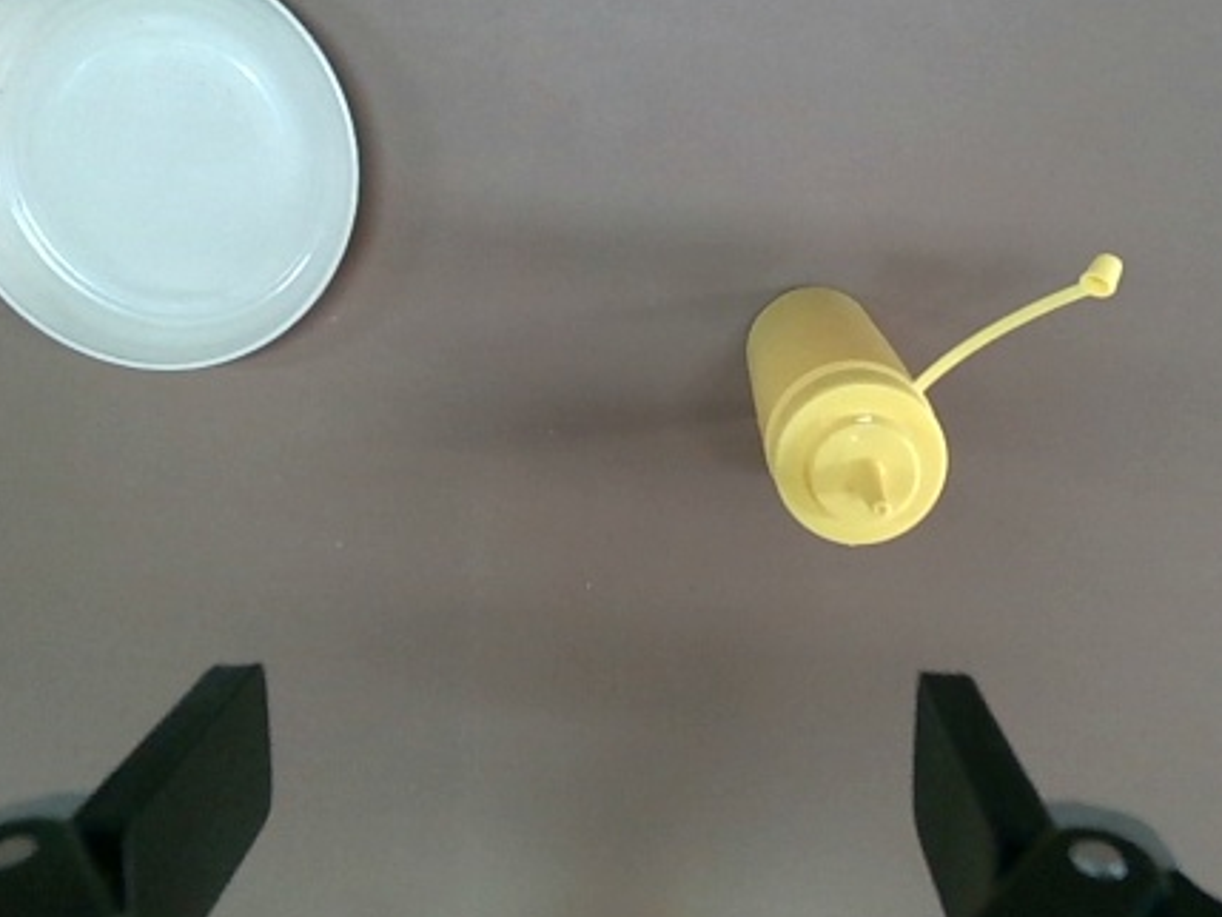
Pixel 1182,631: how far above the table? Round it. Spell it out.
Zero centimetres
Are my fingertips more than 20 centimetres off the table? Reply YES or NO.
YES
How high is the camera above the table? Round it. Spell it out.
Fifty-three centimetres
